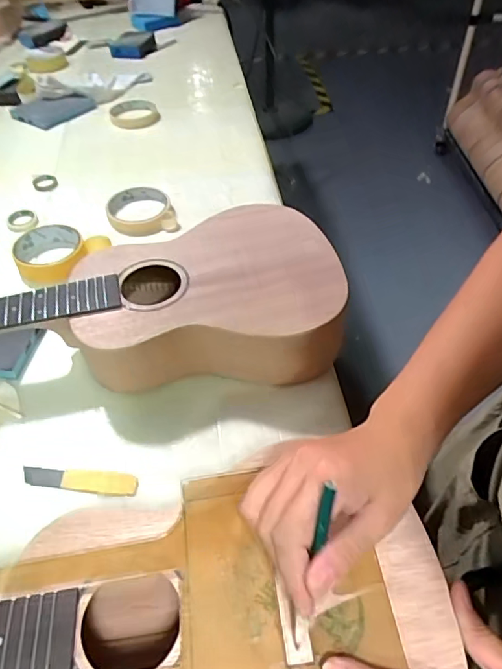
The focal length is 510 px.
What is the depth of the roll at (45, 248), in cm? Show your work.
Edges: (12, 253), (85, 253)
True size ≈ 9.1 cm
Size in pixels = 85 − 12 = 73 px
Distance = focal length × true size ÷ size in pixels = 510 × 9.1 ÷ 73 = 63.6 cm
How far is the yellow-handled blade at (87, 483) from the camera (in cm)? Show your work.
Edges: (24, 478), (138, 485)
True size ≈ 9.9 cm
Size in pixels = √((138 − 24)² + (485 − 478)²) = 114 px
Distance = focal length × true size ÷ size in pixels = 510 × 9.9 ÷ 114 = 44.3 cm
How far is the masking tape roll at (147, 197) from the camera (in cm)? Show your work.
Edges: (105, 211), (175, 211)
True size ≈ 9.5 cm
Size in pixels = 175 − 105 = 70 px
Distance = focal length × true size ÷ size in pixels = 510 × 9.5 ÷ 70 = 69.2 cm
